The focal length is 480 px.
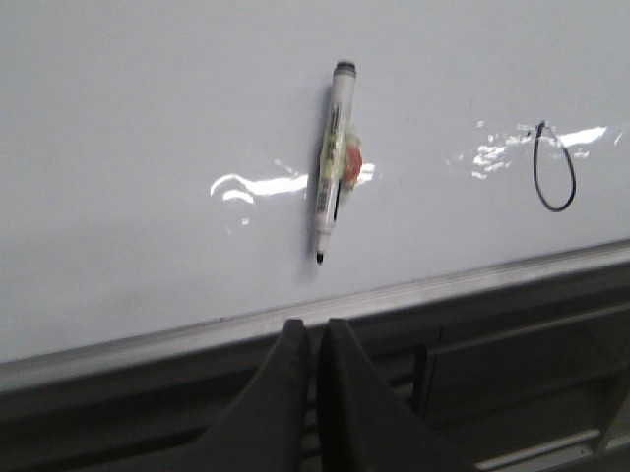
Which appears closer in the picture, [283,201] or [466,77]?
[283,201]

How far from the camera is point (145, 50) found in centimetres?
30.6

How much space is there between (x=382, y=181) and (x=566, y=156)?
0.496 feet

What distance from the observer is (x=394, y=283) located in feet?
1.130

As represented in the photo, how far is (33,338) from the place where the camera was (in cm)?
29.2

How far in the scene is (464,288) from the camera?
1.157 ft

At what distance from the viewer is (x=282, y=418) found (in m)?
0.073

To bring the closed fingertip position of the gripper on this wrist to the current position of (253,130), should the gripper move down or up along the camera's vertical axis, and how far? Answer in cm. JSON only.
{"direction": "up", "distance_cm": 9.0}

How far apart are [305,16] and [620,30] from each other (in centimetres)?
24.9

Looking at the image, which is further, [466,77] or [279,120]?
[466,77]

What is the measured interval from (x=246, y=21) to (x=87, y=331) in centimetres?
22.1

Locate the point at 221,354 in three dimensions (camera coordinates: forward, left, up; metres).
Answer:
(0.320, 0.062, -0.091)

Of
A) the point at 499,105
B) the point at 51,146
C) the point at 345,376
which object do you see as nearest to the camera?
the point at 345,376

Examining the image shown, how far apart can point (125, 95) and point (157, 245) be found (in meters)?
0.095

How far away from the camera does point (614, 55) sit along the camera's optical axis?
0.381m

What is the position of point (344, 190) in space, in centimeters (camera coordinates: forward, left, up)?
(33.4, -2.0, 1.8)

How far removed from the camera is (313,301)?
13.03 inches

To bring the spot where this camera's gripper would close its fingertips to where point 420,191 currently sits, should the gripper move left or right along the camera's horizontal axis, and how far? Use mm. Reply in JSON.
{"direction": "right", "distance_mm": 76}

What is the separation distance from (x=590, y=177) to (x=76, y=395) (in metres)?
0.400

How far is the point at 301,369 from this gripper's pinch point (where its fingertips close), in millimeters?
28

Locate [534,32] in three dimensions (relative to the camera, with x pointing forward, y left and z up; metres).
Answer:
(0.365, -0.163, 0.137)

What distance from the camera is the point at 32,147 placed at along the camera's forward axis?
29.1cm

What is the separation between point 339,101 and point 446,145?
0.298 feet

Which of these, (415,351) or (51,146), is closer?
(51,146)

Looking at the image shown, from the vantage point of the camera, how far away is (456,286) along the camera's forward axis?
352mm

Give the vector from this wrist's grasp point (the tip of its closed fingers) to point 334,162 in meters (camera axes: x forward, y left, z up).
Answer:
(0.194, -0.012, 0.067)

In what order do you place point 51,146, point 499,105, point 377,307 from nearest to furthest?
point 51,146 < point 377,307 < point 499,105
